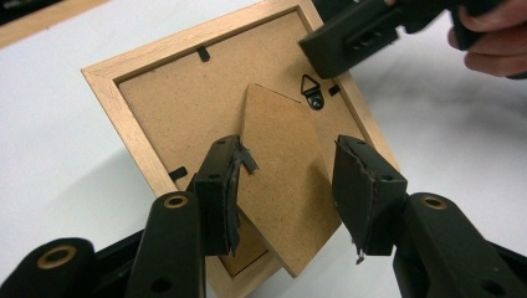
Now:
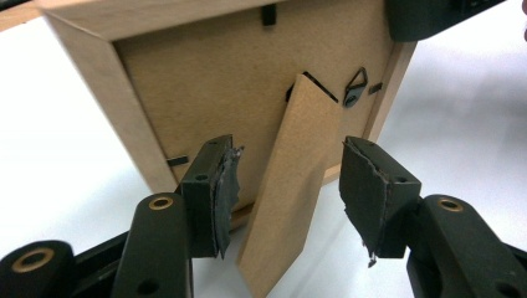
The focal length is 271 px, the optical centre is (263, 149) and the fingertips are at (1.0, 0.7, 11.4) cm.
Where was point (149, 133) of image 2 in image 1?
[149, 147]
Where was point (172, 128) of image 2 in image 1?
[165, 142]
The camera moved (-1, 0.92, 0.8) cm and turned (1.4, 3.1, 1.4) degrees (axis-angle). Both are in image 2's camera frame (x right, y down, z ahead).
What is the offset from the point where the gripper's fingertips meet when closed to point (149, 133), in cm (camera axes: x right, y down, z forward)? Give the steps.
Match in image 1: (149, 147)
Lens distortion: small
Without the rotation = (149, 147) rotated by (-1.4, -3.1, -1.4) degrees = (131, 157)
Shift in y = 157 − 133 = 24 px
Pixels from centre = 157 − 149 = 8 px
Depth = (focal length × move down − pixels from centre × move ahead) ÷ shift = (271 × 0.92 − 8 × 0.8) ÷ 24 = (249.32 − 6.4) ÷ 24 = 242.92 ÷ 24 = 10.1 cm
Right of the camera = (x − centre x) × depth ÷ focal length = (149 − 263) × 10.1 ÷ 271 = -4.2 cm
Down from the camera = (y − centre y) × depth ÷ focal length = (133 − 149) × 10.1 ÷ 271 = -0.6 cm
Offset = (right, down, depth) − fingertips = (-4.2, -0.6, 10.1) − (1.0, 0.7, 11.4) = (-5.2, -1.3, -1.3) cm
Between the fingers? no
